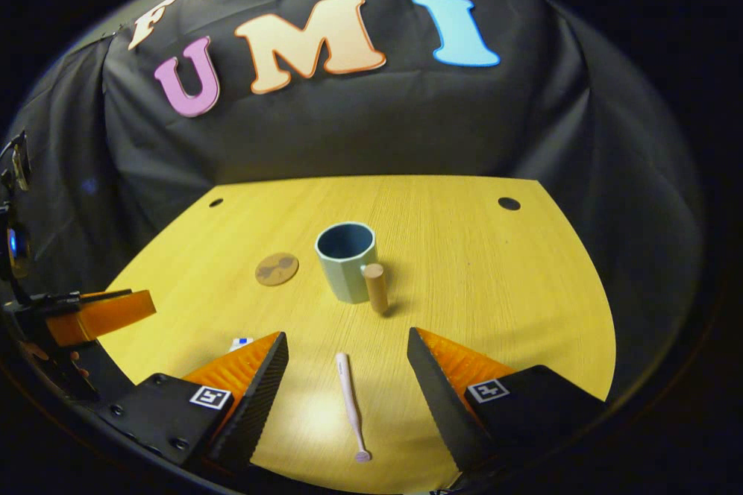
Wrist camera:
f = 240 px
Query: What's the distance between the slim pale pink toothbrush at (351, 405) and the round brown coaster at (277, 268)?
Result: 28 cm.
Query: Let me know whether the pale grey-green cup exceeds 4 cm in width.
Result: Yes.
